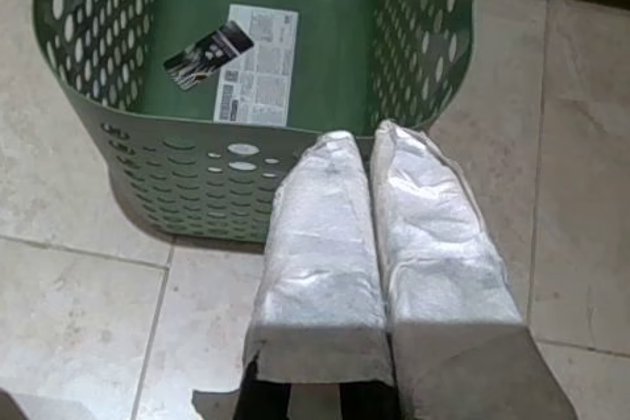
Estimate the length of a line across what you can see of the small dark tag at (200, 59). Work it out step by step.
True size ≈ 9.4 cm
Endpoints: (171, 78), (245, 32)
Size in pixels = √((245 - 171)² + (78 - 32)²) = 87 px
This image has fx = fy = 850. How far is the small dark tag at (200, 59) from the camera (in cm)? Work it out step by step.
Distance = focal length × true size / size in pixels = 850 × 9.4 / 87 = 91.8 cm
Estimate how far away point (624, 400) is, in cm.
78.1
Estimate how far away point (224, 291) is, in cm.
78.5
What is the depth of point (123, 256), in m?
0.791
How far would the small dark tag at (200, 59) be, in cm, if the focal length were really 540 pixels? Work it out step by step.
Distance = focal length × true size / size in pixels = 540 × 9.4 / 87 = 58.3 cm
